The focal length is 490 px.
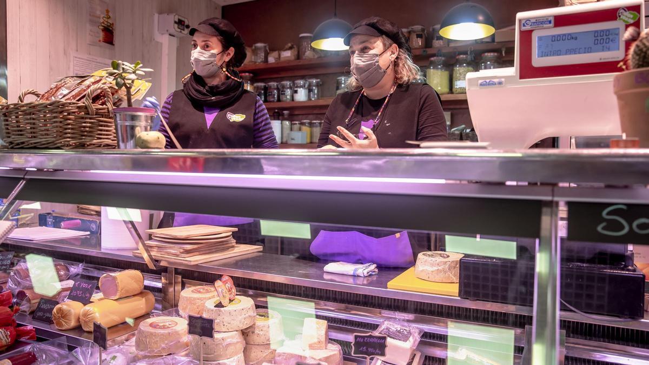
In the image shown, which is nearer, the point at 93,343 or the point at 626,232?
the point at 626,232

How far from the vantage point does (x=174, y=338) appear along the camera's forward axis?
1507 mm

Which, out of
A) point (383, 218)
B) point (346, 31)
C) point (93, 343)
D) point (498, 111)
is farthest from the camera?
point (346, 31)

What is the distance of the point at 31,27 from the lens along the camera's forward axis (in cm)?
396

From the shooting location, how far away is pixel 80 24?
4402 millimetres

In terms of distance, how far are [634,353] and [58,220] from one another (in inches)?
80.0

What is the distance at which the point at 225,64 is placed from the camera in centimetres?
271

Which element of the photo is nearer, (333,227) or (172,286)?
(333,227)

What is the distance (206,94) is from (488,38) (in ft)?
9.53

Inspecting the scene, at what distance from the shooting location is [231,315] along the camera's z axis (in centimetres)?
148

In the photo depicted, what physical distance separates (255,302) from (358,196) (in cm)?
86

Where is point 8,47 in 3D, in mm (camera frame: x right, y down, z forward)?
(-2420, -1035, 3773)

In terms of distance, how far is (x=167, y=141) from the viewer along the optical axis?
250cm

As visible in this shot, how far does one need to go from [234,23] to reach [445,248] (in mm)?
5736

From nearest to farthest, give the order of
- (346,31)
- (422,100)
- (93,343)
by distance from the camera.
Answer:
(93,343) < (422,100) < (346,31)

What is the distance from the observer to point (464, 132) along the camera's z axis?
4426 mm

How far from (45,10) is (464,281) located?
13.9 ft

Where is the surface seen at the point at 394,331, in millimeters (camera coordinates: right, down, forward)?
(197, 418, 1386)

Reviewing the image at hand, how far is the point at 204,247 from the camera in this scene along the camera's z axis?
62.0 inches

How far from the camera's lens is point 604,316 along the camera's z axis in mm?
1095

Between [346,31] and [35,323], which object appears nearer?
[35,323]

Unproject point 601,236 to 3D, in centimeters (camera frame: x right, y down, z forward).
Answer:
(41, 8, 73)

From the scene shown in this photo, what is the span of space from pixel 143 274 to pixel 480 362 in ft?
3.91
